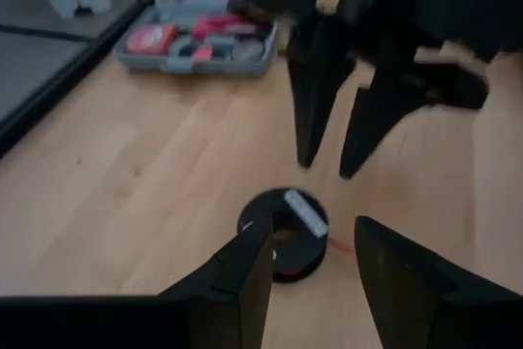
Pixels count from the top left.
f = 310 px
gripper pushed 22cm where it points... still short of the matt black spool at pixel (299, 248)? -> Nope.
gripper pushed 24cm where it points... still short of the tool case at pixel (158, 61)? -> Yep.
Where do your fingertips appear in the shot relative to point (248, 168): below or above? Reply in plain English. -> The fingertips appear below point (248, 168) in the shot.
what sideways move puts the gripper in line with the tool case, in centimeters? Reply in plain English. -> The horizontal offset in the image from the tool tip to the tool case is 16.8cm left.
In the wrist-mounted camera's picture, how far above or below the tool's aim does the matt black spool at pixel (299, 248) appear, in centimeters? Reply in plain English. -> In the wrist camera image, the vertical offset of the matt black spool at pixel (299, 248) from the gripper's pointing line is 6.9cm down.
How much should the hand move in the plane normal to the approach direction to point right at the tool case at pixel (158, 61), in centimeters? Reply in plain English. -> The alignment correction needed for the tool case at pixel (158, 61) in gripper coordinates is 16.8cm left and 5.8cm up.
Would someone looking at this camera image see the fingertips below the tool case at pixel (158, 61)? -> Yep.
